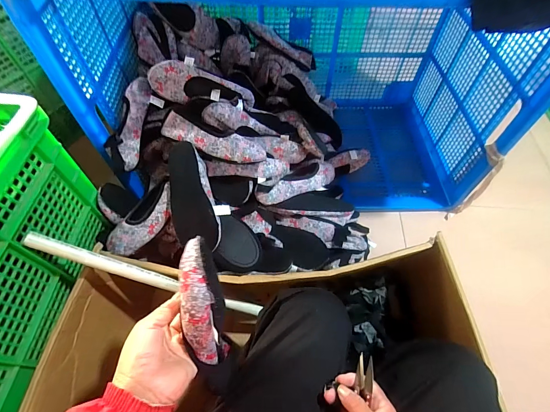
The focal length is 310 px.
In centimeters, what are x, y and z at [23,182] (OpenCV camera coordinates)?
(-41.0, -3.9, 52.2)

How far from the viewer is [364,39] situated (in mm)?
1113

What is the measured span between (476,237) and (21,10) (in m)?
1.57

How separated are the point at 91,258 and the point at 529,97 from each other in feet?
3.31

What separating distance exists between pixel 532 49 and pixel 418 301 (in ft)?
2.12

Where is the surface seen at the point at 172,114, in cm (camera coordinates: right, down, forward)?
(-24.3, -21.9, 74.6)

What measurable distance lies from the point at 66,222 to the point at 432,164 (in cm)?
113.8

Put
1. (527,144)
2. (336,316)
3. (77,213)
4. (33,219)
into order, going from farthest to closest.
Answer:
(527,144) > (77,213) > (33,219) > (336,316)

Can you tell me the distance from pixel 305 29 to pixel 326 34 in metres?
0.08

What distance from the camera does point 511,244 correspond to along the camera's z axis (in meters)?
1.16

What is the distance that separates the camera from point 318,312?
0.46 metres

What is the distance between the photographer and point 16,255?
1.692 ft

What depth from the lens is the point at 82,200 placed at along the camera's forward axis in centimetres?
66.8

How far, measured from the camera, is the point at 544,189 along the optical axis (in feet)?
4.44

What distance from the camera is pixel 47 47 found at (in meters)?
0.56

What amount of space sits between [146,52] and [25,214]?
1.869 feet

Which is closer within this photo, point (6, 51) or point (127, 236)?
point (127, 236)

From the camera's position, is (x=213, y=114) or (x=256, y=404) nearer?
(x=256, y=404)

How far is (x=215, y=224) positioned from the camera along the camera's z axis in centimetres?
65.6

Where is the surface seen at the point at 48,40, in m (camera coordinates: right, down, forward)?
(-0.400, -0.295, 0.564)

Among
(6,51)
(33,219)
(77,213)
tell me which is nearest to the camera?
(33,219)

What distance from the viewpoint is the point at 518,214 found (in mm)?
1165
